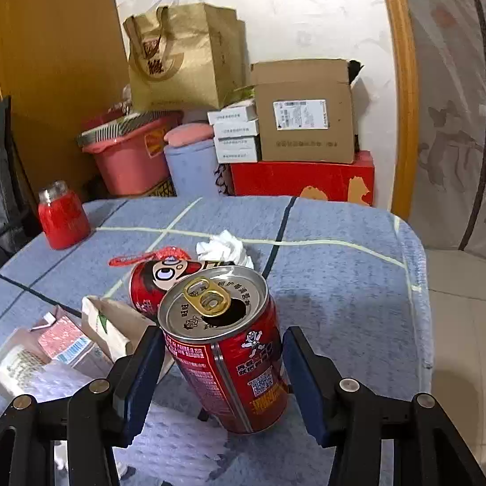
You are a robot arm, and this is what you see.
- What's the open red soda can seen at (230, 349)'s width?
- 0.045 m
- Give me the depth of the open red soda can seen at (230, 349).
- 0.098 m
